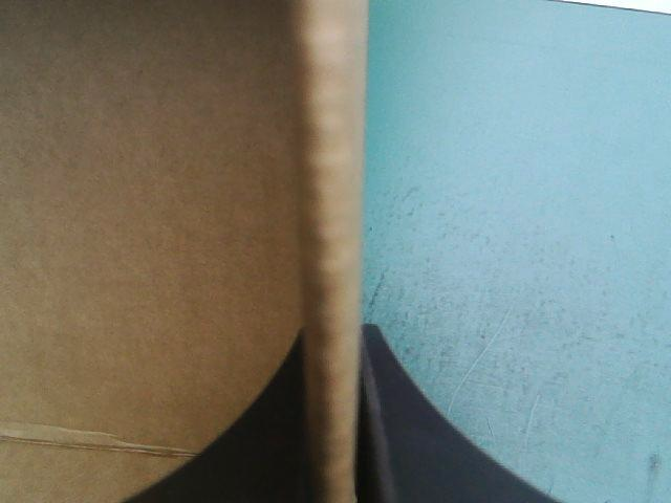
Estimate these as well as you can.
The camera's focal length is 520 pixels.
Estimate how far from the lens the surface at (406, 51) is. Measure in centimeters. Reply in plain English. Its depth is about 46.8 centimeters.
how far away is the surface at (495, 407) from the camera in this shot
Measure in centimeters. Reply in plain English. 33.9 centimeters, roughly.
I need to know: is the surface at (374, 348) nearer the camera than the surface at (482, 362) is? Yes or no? Yes
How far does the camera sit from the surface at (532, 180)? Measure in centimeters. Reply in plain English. That's 40.0 centimeters.
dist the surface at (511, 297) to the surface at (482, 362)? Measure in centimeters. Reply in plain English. About 5.1 centimeters apart.
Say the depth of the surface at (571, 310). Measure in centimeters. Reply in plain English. About 35.6 centimeters from the camera.
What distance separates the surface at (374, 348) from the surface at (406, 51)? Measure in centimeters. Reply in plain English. Roughly 40.8 centimeters.
